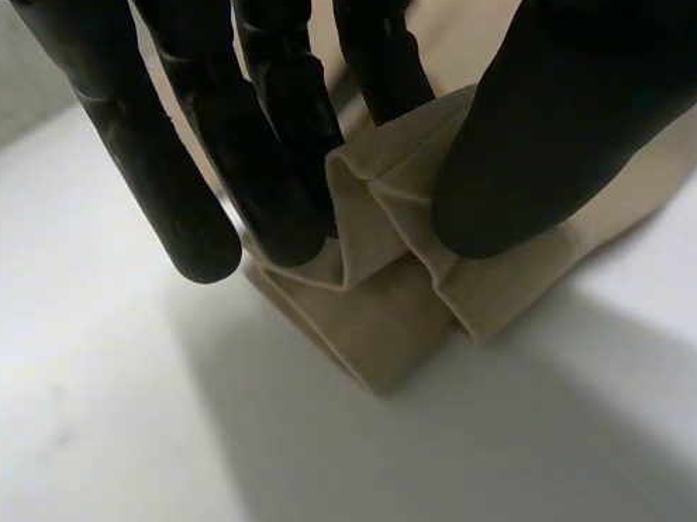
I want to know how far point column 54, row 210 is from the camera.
47.5 centimetres
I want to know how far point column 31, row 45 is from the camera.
61.5 centimetres
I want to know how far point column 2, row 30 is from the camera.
59.7 centimetres
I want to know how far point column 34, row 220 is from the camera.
47.4 centimetres
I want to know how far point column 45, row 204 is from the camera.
48.7 centimetres
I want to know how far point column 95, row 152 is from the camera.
52.9 centimetres
